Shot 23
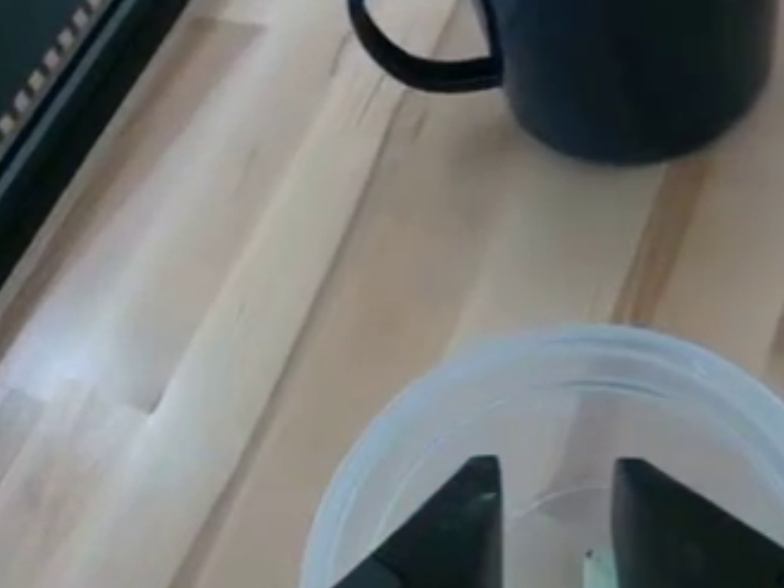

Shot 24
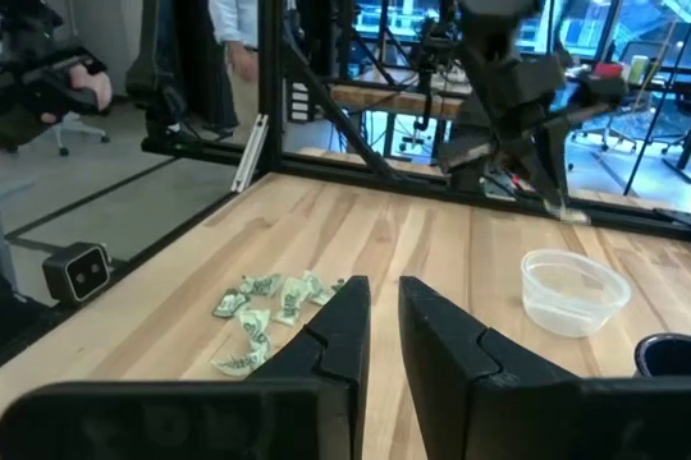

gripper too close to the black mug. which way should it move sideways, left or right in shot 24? left
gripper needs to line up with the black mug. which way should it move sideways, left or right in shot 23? right
